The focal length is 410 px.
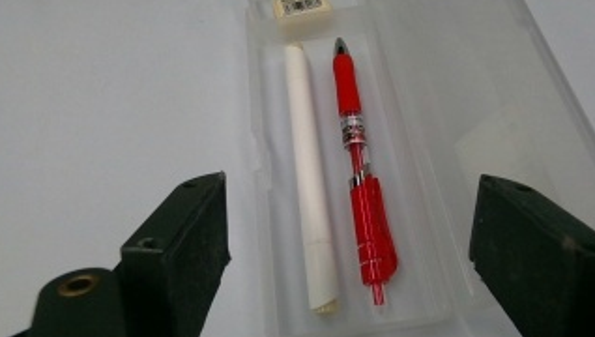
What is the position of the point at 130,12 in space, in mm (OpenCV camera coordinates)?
(-112, -105, 275)

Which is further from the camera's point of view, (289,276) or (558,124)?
(289,276)

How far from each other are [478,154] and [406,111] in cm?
7.0

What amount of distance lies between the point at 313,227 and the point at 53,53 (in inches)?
8.14

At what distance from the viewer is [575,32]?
0.228m

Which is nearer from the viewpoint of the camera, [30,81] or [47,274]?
[47,274]

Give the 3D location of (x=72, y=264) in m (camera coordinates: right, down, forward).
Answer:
(-0.107, 0.046, 0.196)

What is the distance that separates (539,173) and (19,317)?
221mm

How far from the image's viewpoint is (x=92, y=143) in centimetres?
22.8

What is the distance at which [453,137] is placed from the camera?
0.544 ft

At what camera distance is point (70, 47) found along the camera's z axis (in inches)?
10.43

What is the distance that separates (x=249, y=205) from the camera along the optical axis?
0.201 m

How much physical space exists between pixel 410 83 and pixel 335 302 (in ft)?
0.410

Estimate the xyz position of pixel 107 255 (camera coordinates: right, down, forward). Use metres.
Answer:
(-0.091, 0.042, 0.196)

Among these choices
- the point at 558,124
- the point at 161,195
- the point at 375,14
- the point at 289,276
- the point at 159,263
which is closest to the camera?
the point at 159,263

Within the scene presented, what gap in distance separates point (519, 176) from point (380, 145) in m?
0.084

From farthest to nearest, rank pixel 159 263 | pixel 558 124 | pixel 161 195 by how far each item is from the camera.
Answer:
pixel 161 195, pixel 558 124, pixel 159 263

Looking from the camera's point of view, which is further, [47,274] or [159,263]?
[47,274]

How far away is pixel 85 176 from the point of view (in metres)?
0.218

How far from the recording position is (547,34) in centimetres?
22.9

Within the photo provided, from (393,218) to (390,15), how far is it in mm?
122

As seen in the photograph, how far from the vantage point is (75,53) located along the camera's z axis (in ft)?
0.860

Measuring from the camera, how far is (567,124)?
4.42 inches
